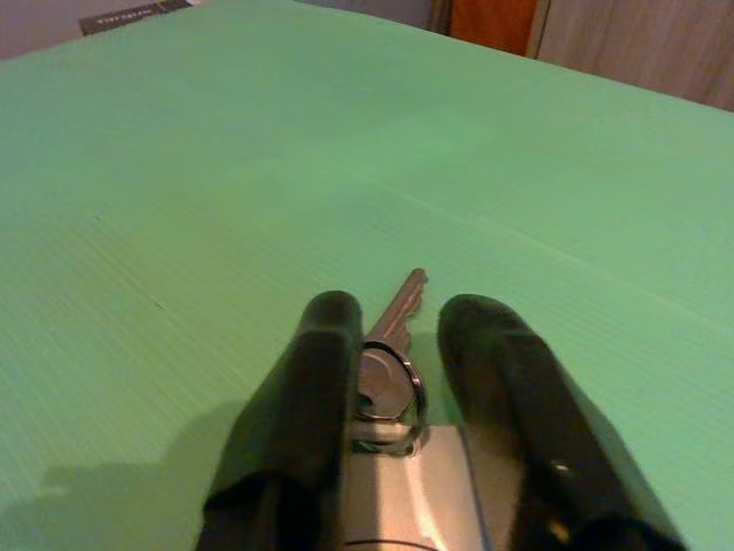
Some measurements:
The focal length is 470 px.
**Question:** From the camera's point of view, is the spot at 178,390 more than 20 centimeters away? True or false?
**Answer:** False

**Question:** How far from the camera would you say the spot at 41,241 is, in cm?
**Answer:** 18.0

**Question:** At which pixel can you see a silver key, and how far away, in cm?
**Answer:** 396,320, 14.0 centimeters

